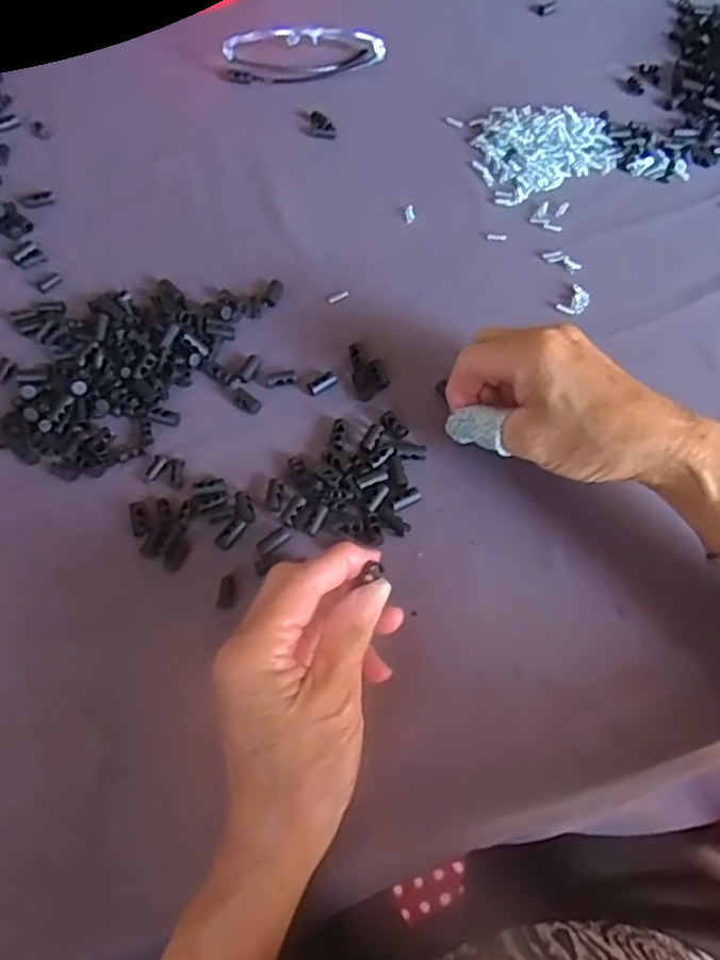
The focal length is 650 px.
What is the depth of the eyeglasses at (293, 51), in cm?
55.5
